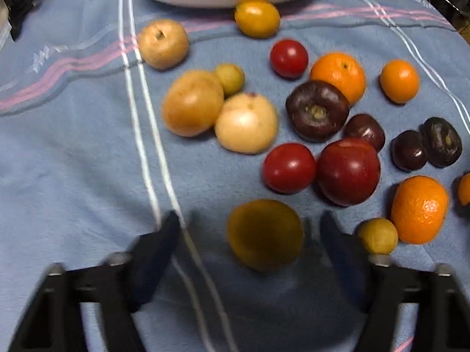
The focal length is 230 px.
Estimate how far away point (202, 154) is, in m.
0.15
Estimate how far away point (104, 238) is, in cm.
12.4
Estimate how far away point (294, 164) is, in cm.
12.9
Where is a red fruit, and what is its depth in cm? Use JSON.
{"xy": [348, 163], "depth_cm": 11.9}
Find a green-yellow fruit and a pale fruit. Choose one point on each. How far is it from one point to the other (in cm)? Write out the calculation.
Green-yellow fruit: pixel (264, 228), depth ≈ 10.7 cm
Pale fruit: pixel (192, 103), depth ≈ 13.0 cm
Difference in the image plane ≈ 7.6 cm
Depth difference = 13.0 - 10.7 = 2.3 cm
Straight-line distance = √(difference in the image plane² + depth difference²) = √(7.6² + 2.3²) = 7.9 cm
